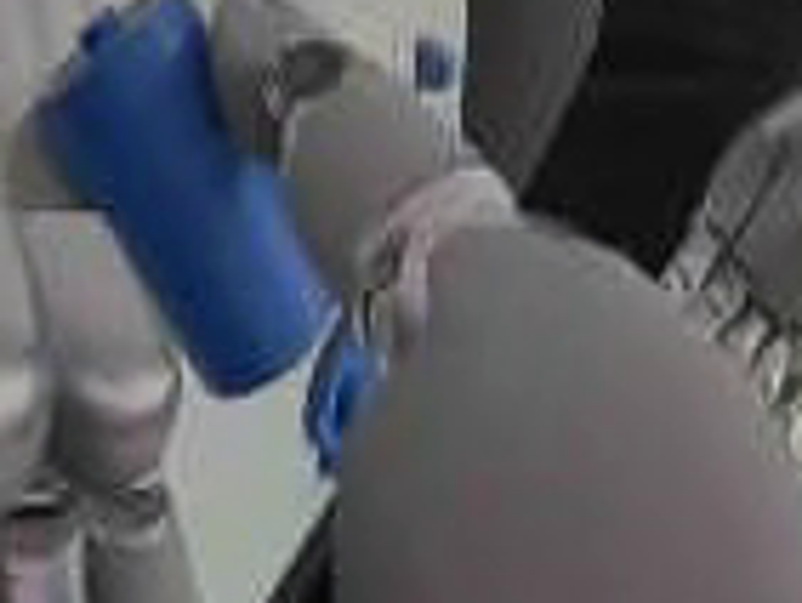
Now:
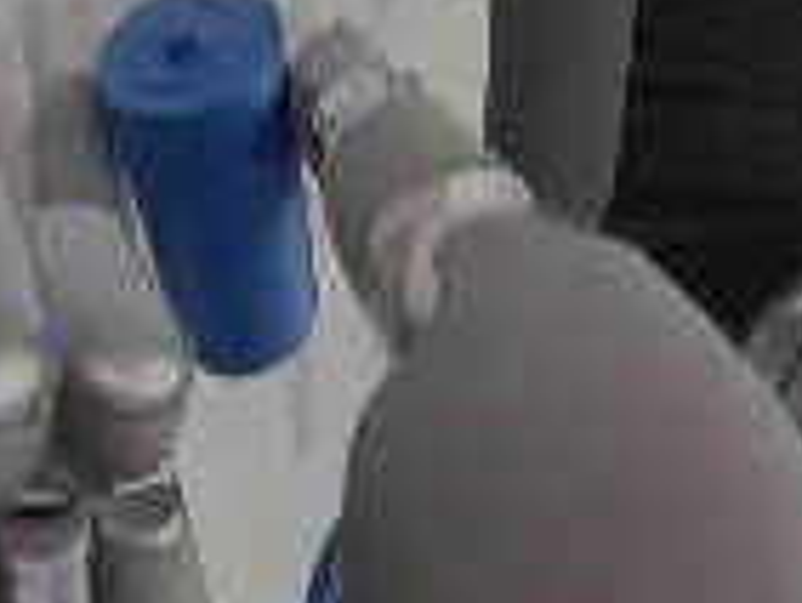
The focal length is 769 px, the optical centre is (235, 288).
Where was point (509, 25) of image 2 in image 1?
out of view
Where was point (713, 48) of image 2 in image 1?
out of view
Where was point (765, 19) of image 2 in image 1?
out of view
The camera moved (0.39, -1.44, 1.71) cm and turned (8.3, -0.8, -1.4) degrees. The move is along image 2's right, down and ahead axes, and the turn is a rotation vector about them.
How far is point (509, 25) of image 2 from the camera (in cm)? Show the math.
Match in image 1: out of view, so can't triangulate
Depth by eye ≈ 36.3 cm
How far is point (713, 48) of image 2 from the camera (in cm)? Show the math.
Match in image 1: out of view, so can't triangulate
Depth by eye ≈ 164.7 cm
